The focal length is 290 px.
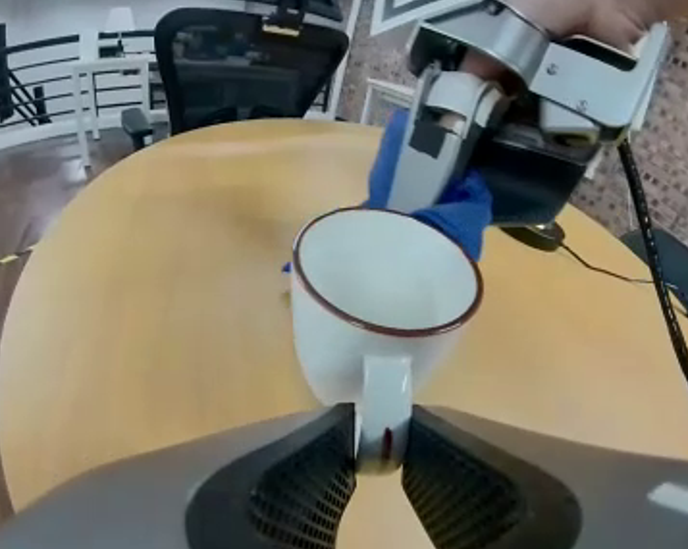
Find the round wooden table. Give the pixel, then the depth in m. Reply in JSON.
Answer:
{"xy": [137, 284], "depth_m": 0.203}

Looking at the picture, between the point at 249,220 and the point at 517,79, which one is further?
the point at 249,220

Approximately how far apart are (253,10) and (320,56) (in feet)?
0.811

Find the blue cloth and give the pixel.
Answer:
[461,216]

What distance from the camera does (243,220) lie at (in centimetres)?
29.1

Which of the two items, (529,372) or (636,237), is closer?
(529,372)

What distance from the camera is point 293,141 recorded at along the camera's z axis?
1.667 ft

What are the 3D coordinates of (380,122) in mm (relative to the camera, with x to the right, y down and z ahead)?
(401, -1771, 3120)

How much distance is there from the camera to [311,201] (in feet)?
1.138

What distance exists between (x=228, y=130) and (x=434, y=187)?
49.3 centimetres

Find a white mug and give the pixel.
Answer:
(382,316)

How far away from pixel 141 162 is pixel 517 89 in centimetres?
44.1

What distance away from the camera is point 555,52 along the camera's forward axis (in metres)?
0.107

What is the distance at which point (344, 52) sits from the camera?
72.7 centimetres

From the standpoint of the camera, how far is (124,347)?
0.164 meters

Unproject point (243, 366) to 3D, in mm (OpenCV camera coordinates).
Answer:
(-62, 57, 173)

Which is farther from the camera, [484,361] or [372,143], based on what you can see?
[372,143]

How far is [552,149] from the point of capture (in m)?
0.141

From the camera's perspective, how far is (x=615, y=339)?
251 mm

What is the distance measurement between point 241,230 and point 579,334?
1.194 feet
